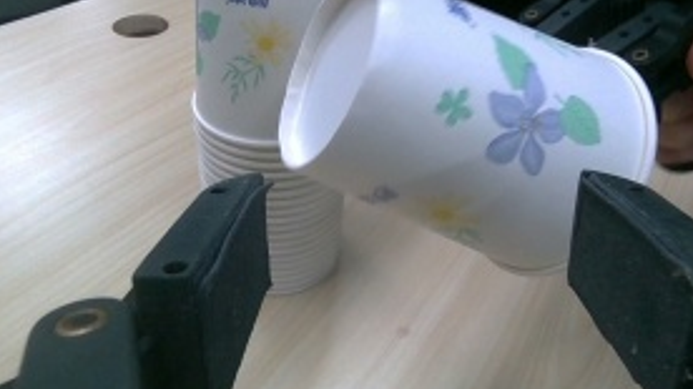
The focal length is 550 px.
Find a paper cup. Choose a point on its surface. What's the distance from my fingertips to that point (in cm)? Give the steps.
Where the fingertips would meet: pixel (415, 212), depth ≈ 11.4 cm
Paper cup: pixel (453, 114), depth ≈ 13.3 cm
Ahead = object depth - fingertip depth = 13.3 - 11.4 = 1.9 cm
Right of the fingertips ≈ 1.1 cm
Down from the fingertips ≈ -2.3 cm
Total distance = √(ahead² + right² + down²) = √(1.9² + 1.1² + (-2.3)²) = 3.2 cm
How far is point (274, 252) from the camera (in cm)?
26.5
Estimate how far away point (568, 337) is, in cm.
28.7
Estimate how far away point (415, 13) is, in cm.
13.1
